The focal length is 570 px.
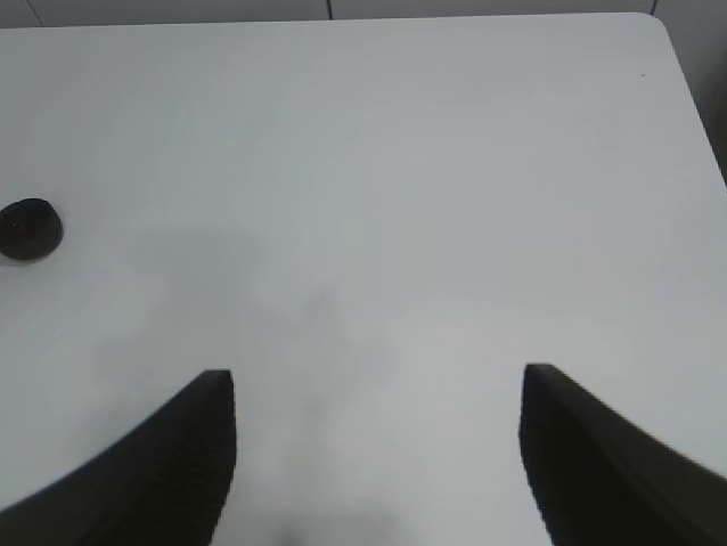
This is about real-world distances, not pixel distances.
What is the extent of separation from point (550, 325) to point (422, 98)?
0.824ft

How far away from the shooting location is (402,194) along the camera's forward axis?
460 mm

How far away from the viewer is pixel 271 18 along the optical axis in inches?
24.31

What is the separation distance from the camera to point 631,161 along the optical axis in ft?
1.548

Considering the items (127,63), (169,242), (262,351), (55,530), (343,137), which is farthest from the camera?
(127,63)

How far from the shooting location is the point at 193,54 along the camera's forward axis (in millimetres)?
573

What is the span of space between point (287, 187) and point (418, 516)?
267 mm

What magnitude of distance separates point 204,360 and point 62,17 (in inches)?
18.41

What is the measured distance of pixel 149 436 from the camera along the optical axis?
0.292 feet

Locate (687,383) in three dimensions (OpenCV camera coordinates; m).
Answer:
(0.203, 0.069, 0.364)

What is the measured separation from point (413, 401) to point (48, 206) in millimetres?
310

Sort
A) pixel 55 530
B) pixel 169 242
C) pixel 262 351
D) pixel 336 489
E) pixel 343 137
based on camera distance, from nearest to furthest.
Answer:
pixel 55 530
pixel 336 489
pixel 262 351
pixel 169 242
pixel 343 137

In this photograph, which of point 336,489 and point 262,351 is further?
point 262,351

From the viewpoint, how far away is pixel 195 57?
1.868 feet

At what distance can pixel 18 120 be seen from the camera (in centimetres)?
52.0

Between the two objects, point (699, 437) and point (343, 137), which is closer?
point (699, 437)

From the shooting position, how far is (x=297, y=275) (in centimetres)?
41.8

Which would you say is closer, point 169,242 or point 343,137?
point 169,242

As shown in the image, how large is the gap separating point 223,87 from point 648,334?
42.1 cm

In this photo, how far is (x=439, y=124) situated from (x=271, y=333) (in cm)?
24.5

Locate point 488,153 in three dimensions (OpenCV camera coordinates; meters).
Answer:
(0.106, -0.102, 0.484)

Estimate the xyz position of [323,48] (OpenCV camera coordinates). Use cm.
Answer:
(-4.1, -22.8, 57.3)

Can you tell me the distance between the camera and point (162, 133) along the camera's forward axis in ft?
1.662
